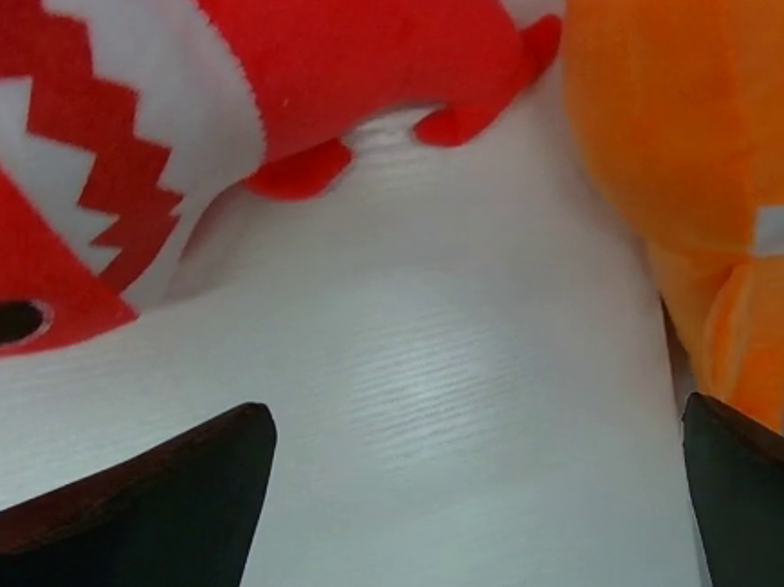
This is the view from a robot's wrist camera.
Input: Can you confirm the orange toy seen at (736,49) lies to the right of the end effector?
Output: yes
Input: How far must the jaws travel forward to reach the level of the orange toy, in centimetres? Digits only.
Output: 7.2
